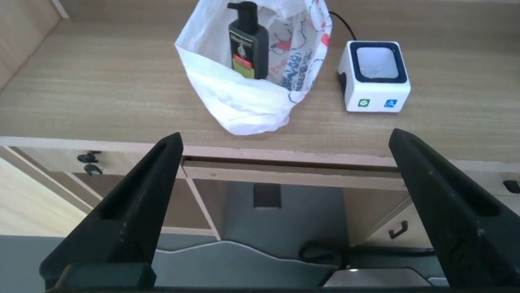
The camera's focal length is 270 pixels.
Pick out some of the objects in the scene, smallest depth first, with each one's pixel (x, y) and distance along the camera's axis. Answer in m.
black pump bottle: [249, 40]; 0.413 m
white plastic bag: [300, 31]; 0.535 m

